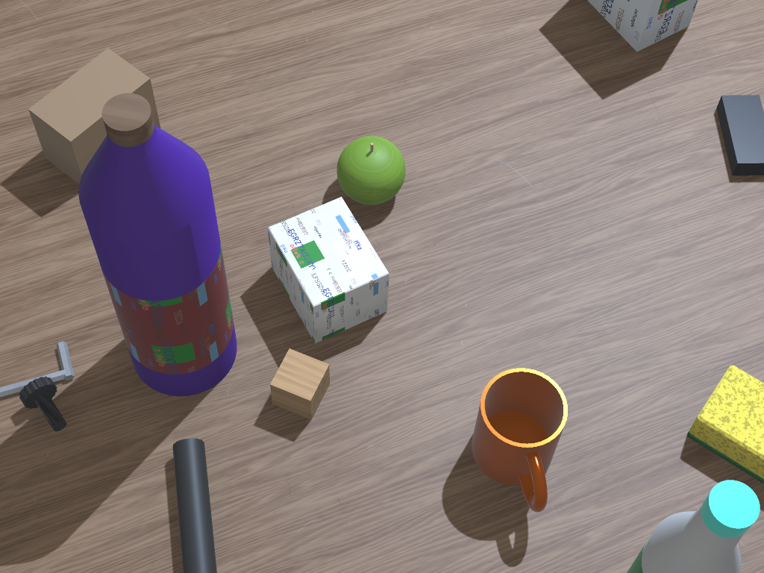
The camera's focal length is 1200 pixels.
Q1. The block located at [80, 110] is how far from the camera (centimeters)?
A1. 104.8cm.

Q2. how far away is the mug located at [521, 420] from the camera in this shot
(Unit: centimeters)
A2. 97.9cm.

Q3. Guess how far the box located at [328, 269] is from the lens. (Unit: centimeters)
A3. 97.9cm.

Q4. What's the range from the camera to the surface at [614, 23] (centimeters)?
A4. 120.3cm.

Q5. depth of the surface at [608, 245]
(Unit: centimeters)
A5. 107.3cm.

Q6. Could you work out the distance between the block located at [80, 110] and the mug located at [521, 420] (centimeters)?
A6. 46.3cm.

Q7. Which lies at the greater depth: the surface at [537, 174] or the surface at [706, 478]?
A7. The surface at [537, 174].

